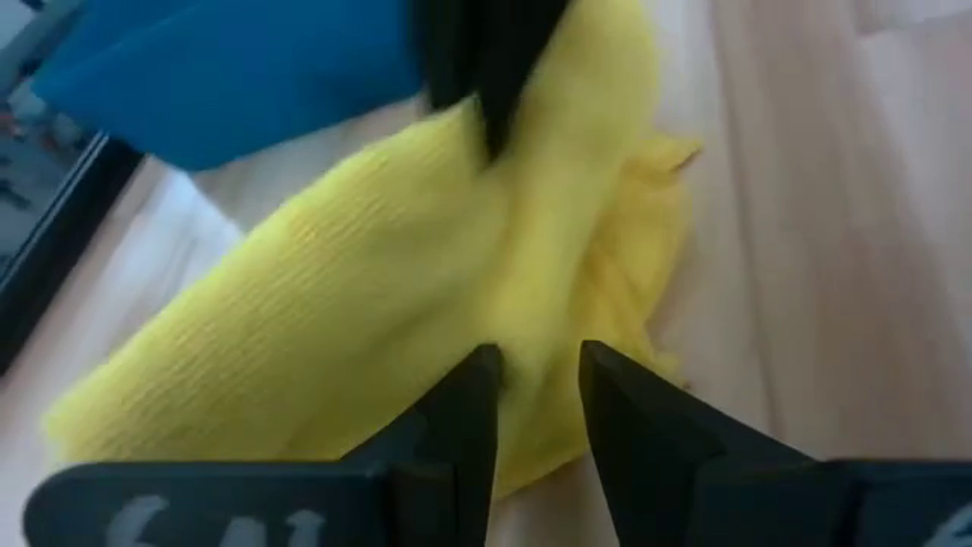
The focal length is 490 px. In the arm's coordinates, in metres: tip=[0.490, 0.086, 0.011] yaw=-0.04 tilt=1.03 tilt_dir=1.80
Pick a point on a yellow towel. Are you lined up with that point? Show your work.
Yellow towel: at (535, 310)
Going straight down, the gripper lands at: (536, 364)
Gap right in the picture ~ 0.004 m
Gap up in the picture ~ 0.007 m
Picture right, in the arm's axes = (cos(yaw), sin(yaw)) = (cos(-0.04), sin(-0.04)) = (0.999, -0.040)
Picture up, in the arm's axes = (-sin(yaw), cos(yaw)) = (0.040, 0.999)
Move = gap right * picture right + gap up * picture up = 0.004 * (0.999, -0.040) + 0.007 * (0.040, 0.999) = (0.004, 0.007) m
New position = tip + move = (0.490, 0.086) + (0.004, 0.007) = (0.494, 0.093) m
Length of the move = sqrt(0.004**2 + 0.007**2) = 0.008 m
Lined up (within 0.02 m)? 0.008 < 0.02, so yes
